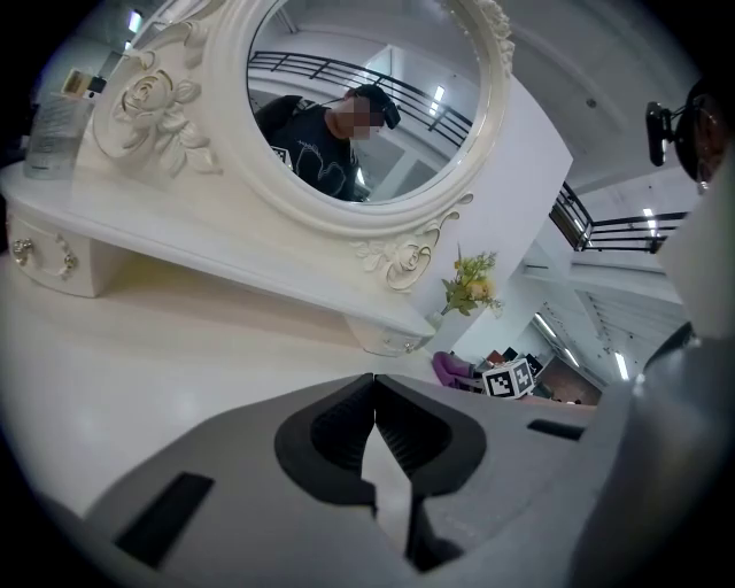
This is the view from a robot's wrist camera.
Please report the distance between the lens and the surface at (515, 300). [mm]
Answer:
3214
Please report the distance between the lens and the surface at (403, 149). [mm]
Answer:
2361
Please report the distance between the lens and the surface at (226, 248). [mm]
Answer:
144
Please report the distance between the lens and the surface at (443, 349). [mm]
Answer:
735
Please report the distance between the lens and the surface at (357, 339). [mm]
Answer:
340
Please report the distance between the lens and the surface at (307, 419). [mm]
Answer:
57
